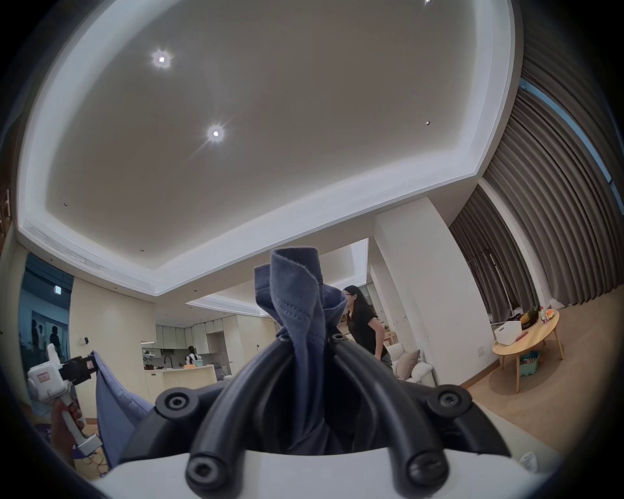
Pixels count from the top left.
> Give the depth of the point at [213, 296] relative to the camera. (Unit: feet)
13.0 ft
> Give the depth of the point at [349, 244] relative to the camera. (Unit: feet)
9.0 ft
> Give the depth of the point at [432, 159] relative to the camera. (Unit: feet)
6.5 ft
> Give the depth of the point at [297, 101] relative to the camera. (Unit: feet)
3.7 ft
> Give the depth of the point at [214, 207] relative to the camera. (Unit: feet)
6.1 ft
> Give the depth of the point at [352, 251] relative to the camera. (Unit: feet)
12.4 ft
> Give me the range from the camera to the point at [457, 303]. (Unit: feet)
5.0 ft
